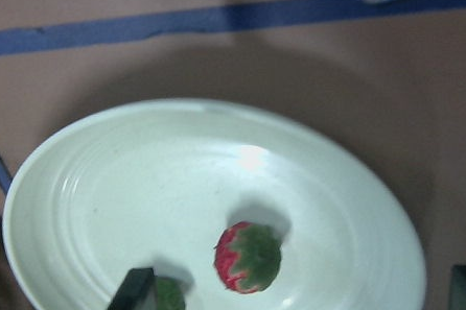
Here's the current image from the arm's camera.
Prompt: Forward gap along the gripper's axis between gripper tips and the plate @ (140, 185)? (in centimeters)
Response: 6.8

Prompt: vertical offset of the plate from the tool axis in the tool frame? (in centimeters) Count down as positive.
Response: -1.2

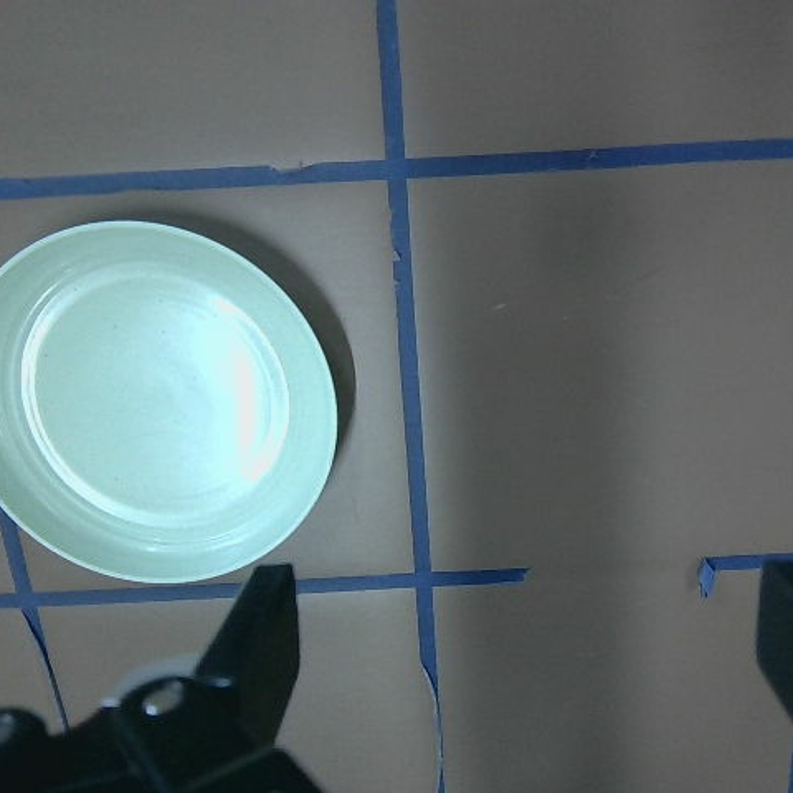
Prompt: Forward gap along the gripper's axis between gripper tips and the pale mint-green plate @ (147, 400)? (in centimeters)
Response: 25.9

